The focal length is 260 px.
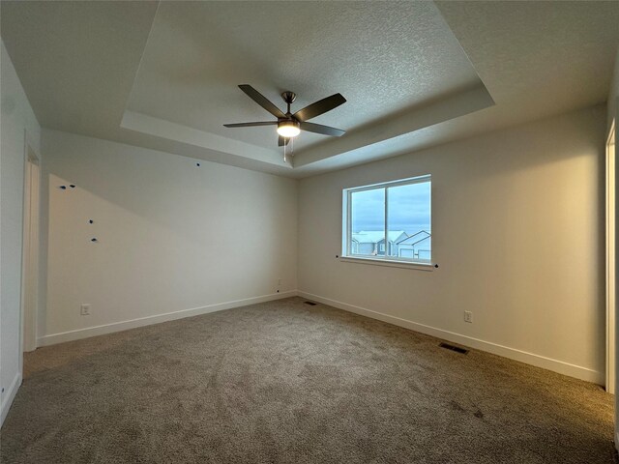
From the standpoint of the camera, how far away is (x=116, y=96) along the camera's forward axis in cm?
224

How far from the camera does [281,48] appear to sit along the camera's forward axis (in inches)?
73.8

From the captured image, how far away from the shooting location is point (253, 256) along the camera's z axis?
4664mm

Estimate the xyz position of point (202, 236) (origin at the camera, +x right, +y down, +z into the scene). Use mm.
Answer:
(-1641, 67, 4066)

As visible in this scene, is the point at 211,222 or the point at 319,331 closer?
the point at 319,331

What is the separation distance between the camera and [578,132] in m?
2.35

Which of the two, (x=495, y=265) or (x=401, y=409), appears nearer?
(x=401, y=409)

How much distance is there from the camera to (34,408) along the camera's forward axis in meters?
1.84

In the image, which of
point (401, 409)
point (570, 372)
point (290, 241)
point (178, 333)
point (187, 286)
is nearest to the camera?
point (401, 409)

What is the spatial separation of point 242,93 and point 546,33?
2198 millimetres

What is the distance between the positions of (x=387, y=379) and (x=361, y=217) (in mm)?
2593

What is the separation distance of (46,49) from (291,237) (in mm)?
3980

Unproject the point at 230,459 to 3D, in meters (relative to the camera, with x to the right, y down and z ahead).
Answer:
(-0.43, 1.24, 1.44)

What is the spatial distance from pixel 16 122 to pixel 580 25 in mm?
3668

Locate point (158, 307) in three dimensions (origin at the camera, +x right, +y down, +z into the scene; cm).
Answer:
(-208, 104, 364)

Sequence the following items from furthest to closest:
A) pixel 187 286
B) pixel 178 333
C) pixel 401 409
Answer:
1. pixel 187 286
2. pixel 178 333
3. pixel 401 409

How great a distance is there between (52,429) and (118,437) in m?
0.45

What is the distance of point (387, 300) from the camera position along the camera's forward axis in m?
3.77

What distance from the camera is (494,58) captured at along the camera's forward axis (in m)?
1.69

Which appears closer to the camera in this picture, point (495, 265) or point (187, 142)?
point (495, 265)

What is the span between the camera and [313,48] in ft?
6.16

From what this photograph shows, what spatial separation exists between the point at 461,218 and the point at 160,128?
3.68 metres

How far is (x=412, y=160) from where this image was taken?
11.6 ft
